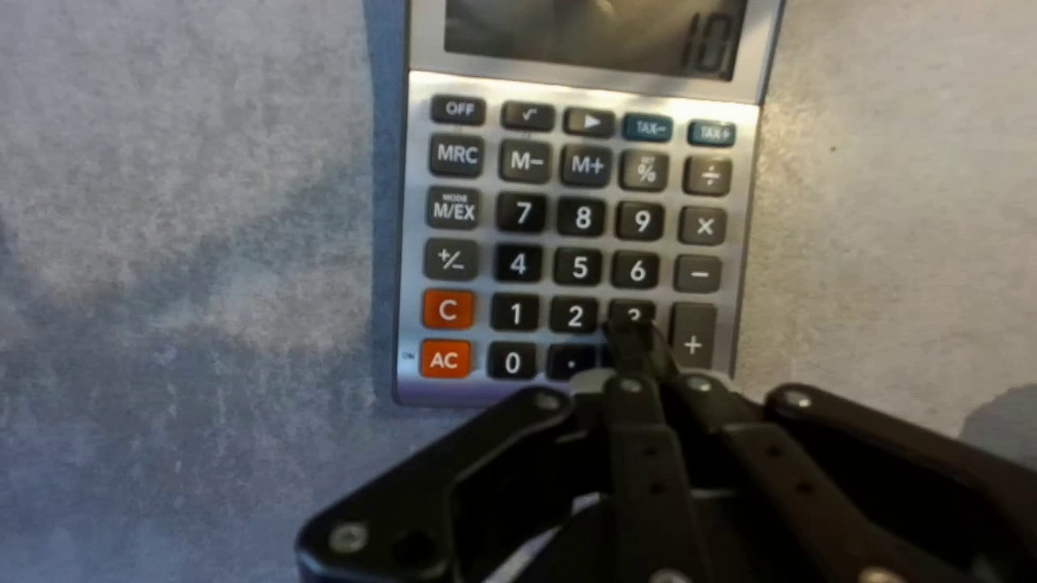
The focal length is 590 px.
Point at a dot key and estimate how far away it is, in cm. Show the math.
Position in the image: (572, 363)
Endpoints: (548, 362), (595, 362)
Size in pixels = 595 - 548 = 47 px
Physical size ~ 1.4 cm
Distance = focal length * physical size / size in pixels = 590 * 1.4 / 47 = 17.6 cm
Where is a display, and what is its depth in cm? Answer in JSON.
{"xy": [595, 37], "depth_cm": 16.1}
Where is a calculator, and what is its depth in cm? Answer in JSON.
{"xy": [558, 240], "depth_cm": 16.9}
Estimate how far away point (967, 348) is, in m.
0.207
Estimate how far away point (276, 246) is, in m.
0.172
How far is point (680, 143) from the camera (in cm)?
17.0
